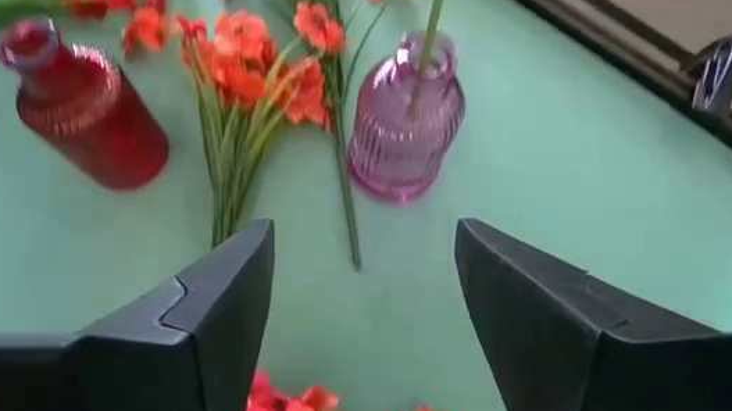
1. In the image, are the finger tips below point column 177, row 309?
No.
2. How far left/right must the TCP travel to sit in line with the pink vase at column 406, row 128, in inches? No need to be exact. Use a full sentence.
The left-right offset of the pink vase at column 406, row 128 with respect to the end effector is 1 in right.
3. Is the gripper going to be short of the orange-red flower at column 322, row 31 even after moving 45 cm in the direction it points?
No
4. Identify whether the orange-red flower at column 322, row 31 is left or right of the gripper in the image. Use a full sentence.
The orange-red flower at column 322, row 31 lies to the gripper's left.
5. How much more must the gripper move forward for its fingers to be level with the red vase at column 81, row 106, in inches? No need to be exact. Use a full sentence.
Counting only the direction the gripper points, the red vase at column 81, row 106 is ahead of the jaw tips by 6 in.
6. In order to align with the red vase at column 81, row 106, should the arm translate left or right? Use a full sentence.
With the gripper as reference, the red vase at column 81, row 106 sits to the left.
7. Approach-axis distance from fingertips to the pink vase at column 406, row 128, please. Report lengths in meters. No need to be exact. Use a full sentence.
The gripper's remaining advance to be level with the pink vase at column 406, row 128 is 0.14 m.
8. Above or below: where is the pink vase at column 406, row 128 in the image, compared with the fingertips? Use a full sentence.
The pink vase at column 406, row 128 appears above the fingertips in the image.
